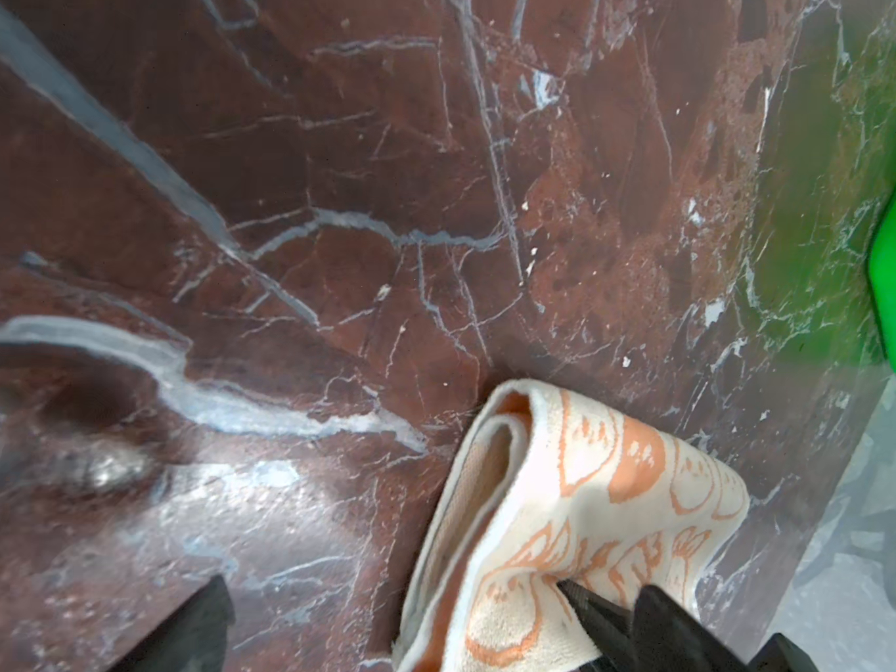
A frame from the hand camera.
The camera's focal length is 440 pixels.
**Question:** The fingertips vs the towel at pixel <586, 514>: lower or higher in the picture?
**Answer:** The fingertips are lower in the picture.

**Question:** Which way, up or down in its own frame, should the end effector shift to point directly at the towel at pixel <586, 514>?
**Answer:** To aim directly at the towel at pixel <586, 514>, the end effector must shift, in its own frame, down.

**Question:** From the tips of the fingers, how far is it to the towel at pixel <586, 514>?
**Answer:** The fingertips are 13 centimeters from the towel at pixel <586, 514>.

